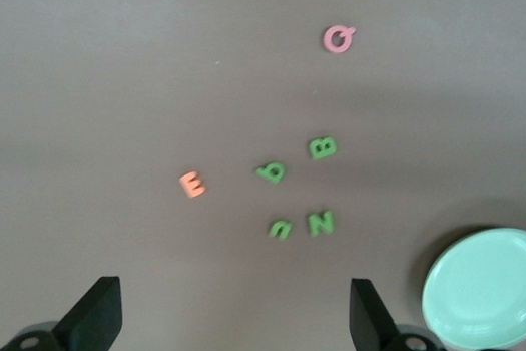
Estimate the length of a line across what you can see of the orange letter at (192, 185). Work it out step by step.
Real size ~ 3.4 cm
Edge pixels: (186, 173), (198, 195)
Size in pixels = sqrt((198 - 186)**2 + (195 - 173)**2) = 25 px
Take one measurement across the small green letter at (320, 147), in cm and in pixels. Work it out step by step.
Real size ~ 3.5 cm
Edge pixels: (309, 151), (335, 143)
Size in pixels = sqrt((335 - 309)**2 + (151 - 143)**2) = 27 px
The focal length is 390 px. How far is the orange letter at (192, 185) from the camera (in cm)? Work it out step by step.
Distance from the camera = focal length * real size / size in pixels = 390 * 3.4 / 25 = 53.0 cm
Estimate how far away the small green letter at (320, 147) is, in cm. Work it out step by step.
Distance from the camera = focal length * real size / size in pixels = 390 * 3.5 / 27 = 50.6 cm
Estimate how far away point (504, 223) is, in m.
0.550
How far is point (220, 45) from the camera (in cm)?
47.5
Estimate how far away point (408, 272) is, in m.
0.567
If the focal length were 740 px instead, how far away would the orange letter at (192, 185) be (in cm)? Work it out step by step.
Distance from the camera = focal length * real size / size in pixels = 740 * 3.4 / 25 = 100.6 cm
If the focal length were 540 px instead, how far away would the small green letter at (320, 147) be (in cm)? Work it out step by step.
Distance from the camera = focal length * real size / size in pixels = 540 * 3.5 / 27 = 70.0 cm
